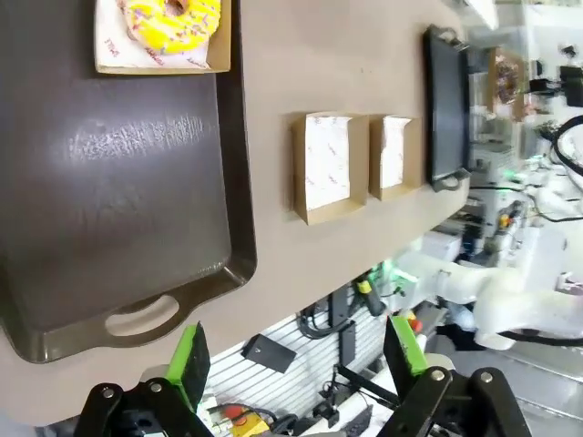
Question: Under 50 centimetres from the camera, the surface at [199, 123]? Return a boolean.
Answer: true

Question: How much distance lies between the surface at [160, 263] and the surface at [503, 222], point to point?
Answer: around 2624 millimetres

